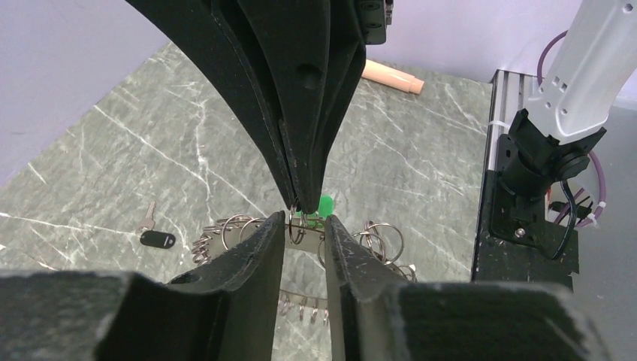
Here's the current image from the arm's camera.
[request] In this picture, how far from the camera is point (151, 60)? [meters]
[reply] 0.695
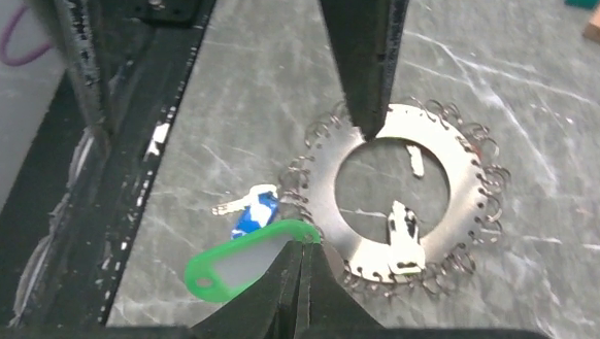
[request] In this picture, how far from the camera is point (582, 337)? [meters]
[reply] 0.278
